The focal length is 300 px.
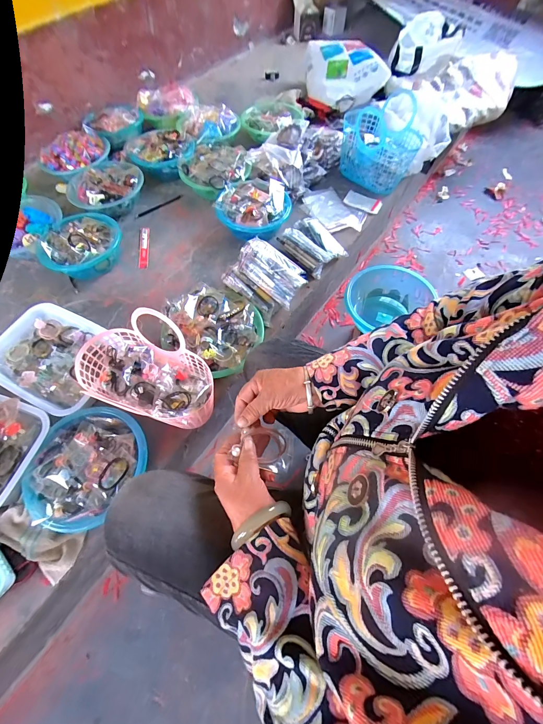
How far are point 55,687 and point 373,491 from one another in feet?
2.871

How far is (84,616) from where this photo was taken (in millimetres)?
663

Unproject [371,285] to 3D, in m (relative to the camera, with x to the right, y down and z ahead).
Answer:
(0.342, -0.259, 1.017)

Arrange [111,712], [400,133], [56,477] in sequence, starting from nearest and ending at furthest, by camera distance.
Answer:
[56,477] → [111,712] → [400,133]

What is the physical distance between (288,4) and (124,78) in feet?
4.767

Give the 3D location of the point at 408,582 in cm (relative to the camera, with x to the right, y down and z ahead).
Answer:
(7.4, 11.9, 16.1)

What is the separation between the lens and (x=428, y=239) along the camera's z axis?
123.8cm

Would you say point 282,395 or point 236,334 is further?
point 236,334

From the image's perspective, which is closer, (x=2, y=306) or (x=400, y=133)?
(x=2, y=306)

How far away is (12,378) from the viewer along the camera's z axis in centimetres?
67.6

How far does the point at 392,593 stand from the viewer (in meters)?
0.163

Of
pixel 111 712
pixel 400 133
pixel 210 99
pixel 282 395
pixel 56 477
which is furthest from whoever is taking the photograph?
pixel 210 99

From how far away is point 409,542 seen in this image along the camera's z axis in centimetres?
17.8

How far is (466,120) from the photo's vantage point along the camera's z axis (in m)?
1.262

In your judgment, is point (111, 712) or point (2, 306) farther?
point (2, 306)

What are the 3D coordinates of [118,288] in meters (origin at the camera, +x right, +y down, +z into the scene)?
(-0.433, -0.207, 0.841)

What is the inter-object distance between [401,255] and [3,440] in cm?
133.8

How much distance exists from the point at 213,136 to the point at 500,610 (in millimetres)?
1462

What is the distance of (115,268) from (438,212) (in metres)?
1.334

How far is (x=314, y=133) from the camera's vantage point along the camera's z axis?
1090 millimetres

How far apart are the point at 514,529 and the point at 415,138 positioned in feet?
4.142

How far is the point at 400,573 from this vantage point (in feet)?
0.550

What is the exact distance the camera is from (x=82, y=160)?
3.411 feet
